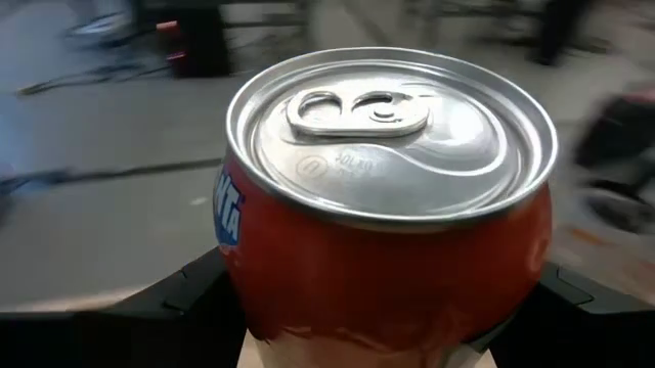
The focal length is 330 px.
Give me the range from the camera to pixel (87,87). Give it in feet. 8.0
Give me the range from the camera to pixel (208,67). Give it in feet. 8.4
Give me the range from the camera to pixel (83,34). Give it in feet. 9.6
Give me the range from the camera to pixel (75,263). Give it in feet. 4.5
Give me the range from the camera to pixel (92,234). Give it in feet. 4.8
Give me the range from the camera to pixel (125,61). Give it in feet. 8.8
